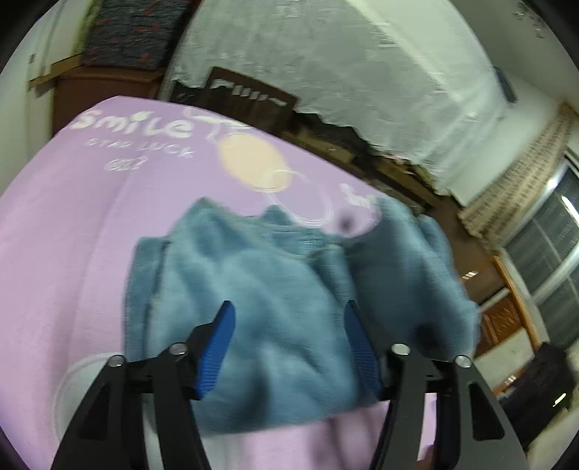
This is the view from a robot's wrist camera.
What's the depth of the pale yellow disc located at <252, 162> in this frame? 40.3 cm.
Quick check: how far is the spot at <105, 158> from the pale yellow disc located at <252, 162>? 26.0 cm.
what's the real distance the spot at <416, 143> to the spot at <168, 224> 136.0 cm.
Quick one: depth of the spot at <150, 181>? 24.9 cm.
